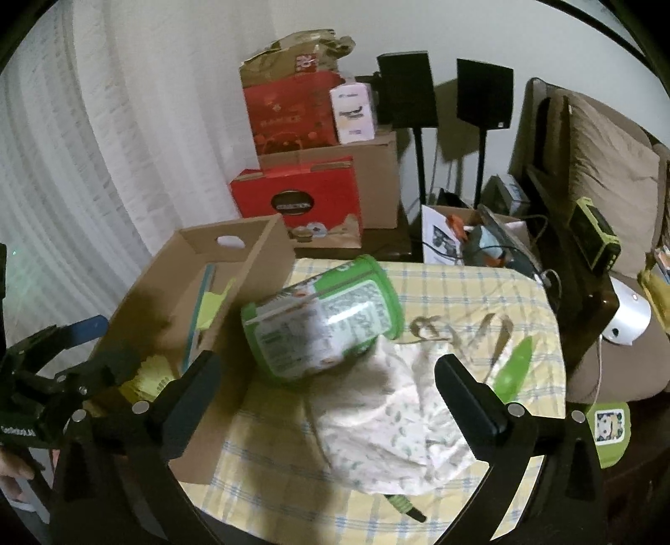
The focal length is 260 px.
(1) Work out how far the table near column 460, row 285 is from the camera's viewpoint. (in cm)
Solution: 33.6 centimetres
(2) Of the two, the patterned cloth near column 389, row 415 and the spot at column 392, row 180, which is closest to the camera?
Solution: the patterned cloth near column 389, row 415
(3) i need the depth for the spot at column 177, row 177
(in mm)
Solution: 427 millimetres
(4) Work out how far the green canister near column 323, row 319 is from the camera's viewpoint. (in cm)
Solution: 22.9 centimetres
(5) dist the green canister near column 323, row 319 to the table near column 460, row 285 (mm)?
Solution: 223 millimetres
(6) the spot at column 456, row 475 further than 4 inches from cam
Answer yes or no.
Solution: yes
